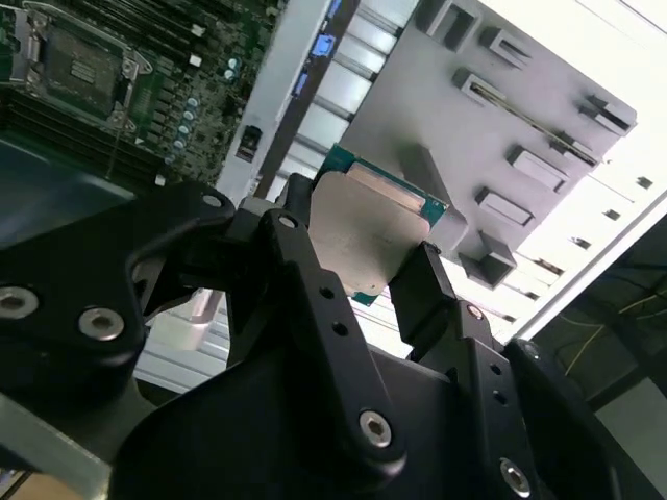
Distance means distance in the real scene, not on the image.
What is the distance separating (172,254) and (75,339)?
43 mm

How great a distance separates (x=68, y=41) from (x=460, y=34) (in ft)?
1.015

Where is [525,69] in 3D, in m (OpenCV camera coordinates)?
(0.162, -0.150, 0.342)

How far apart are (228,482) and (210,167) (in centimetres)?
36.2

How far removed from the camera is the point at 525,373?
105 mm

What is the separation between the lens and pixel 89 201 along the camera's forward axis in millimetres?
366

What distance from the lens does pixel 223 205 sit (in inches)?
4.14

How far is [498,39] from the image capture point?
1.019 feet

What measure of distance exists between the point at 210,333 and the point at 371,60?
0.369 metres

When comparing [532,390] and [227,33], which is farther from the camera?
[227,33]

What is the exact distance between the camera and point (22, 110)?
36.0 centimetres

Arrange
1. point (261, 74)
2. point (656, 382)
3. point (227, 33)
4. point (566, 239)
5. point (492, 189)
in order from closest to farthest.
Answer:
point (261, 74)
point (227, 33)
point (492, 189)
point (566, 239)
point (656, 382)

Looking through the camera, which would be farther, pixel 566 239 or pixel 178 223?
pixel 566 239

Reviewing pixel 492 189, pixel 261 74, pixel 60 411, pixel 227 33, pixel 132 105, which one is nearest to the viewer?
pixel 60 411

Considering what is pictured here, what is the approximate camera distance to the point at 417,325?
0.430 feet

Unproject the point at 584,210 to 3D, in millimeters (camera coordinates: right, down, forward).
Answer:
(257, -38, 416)

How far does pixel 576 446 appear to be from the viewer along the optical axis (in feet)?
0.291

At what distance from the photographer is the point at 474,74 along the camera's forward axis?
0.324m

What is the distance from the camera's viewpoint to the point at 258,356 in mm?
76

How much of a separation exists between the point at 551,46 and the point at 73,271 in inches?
15.20

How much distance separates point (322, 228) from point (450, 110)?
0.891 ft

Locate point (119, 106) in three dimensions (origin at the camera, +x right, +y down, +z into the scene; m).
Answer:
(-0.185, -0.123, 0.356)

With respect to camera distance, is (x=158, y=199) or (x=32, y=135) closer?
(x=158, y=199)
